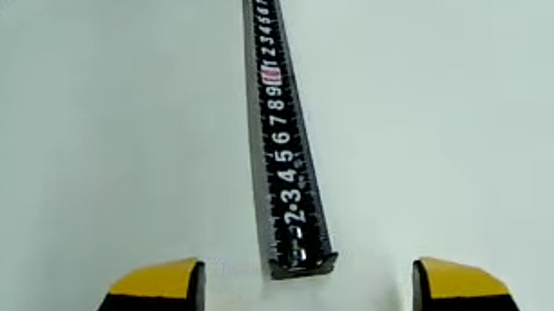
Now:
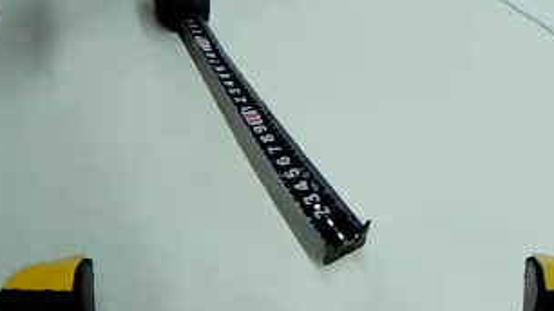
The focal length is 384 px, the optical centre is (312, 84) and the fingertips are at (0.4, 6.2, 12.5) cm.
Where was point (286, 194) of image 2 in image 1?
[264, 180]
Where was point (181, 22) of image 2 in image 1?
out of view
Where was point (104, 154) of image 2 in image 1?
[112, 75]
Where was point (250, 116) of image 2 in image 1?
[270, 74]
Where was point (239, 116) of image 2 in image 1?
[257, 71]
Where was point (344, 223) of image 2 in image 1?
[313, 241]
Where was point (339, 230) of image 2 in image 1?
[303, 247]
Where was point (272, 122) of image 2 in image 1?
[291, 86]
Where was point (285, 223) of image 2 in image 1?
[253, 212]
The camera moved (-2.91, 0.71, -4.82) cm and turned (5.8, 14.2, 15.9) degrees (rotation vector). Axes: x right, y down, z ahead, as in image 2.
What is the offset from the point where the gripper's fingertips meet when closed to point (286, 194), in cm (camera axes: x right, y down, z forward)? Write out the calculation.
Same point in image 1: (264, 180)
Lens distortion: small
Corrected for the turn = (264, 180) rotated by (-5.8, -14.2, -15.9) degrees = (197, 253)
Parallax in x = 197 - 286 = -89 px
Pixels from centre = 197 - 312 = -115 px
Depth = (focal length · move right - pixels from centre · move ahead) / parallax = (384 · (-2.91) - (-115) · (-4.82)) / (-89) = (-1117.44 - 554.3) / (-89) = -1671.74 / (-89) = 18.8 cm
Right of the camera ≈ -1.3 cm
Down from the camera ≈ 5.6 cm
Offset = (right, down, depth) - fingertips = (-1.3, 5.6, 18.8) - (0.4, 6.2, 12.5) = (-1.7, -0.6, 6.3) cm
Is that point where the fingertips would close? no
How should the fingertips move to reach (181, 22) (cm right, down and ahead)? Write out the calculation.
Same point in image 1: out of view, so can't triangulate
Estimated depth ≈ 32.0 cm
Right of the camera ≈ -11.4 cm
Down from the camera ≈ -5.4 cm
Offset = (right, down, depth) - fingertips = (-11.4, -5.4, 32.0) - (0.4, 6.2, 12.5) = (-11.8, -11.6, 19.5) cm
Is that point where the fingertips would close? no
